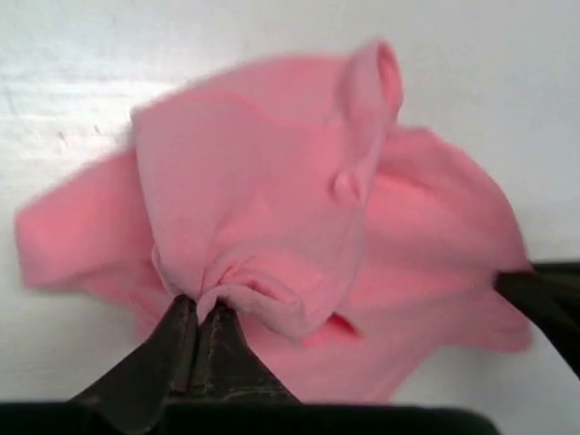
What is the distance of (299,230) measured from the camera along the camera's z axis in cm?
24.5

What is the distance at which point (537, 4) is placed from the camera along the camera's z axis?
0.38 metres

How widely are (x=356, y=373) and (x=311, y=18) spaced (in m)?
0.20

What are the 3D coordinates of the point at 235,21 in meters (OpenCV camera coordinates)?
(-0.031, -0.110, 0.314)

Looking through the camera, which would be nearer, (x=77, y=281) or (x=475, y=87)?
(x=77, y=281)

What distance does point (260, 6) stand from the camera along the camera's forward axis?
0.32 meters

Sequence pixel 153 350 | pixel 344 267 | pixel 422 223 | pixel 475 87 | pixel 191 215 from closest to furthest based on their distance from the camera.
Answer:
pixel 153 350
pixel 191 215
pixel 344 267
pixel 422 223
pixel 475 87

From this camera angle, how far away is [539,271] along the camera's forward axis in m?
0.27

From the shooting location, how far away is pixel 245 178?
0.818 ft

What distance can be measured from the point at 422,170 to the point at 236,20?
13.3 centimetres

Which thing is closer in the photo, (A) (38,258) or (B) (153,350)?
(B) (153,350)

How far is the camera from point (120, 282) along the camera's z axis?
0.877 ft

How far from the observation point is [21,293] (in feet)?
0.90

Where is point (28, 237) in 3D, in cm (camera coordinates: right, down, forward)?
(-12.6, 1.0, 25.3)

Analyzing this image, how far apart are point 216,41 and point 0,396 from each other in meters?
0.23

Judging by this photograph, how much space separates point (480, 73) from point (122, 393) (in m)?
0.34

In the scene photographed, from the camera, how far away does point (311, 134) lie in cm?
26.8

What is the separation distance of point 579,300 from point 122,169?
218 millimetres

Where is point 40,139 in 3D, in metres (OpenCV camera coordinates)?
(-0.131, -0.041, 0.279)

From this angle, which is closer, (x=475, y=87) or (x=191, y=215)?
(x=191, y=215)

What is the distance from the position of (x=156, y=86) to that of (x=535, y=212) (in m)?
0.26

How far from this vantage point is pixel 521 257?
30.7 cm

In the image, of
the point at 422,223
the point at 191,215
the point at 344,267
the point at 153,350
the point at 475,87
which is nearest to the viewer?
the point at 153,350
